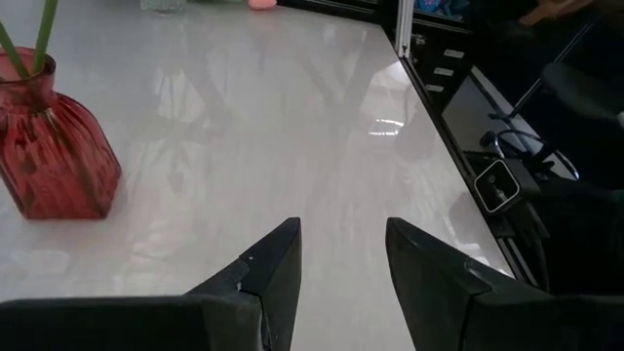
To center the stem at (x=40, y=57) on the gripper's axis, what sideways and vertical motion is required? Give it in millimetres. 160 to the left and 59 up
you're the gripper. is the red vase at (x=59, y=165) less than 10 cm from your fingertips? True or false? False
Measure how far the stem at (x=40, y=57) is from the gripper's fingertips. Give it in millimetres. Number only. 191
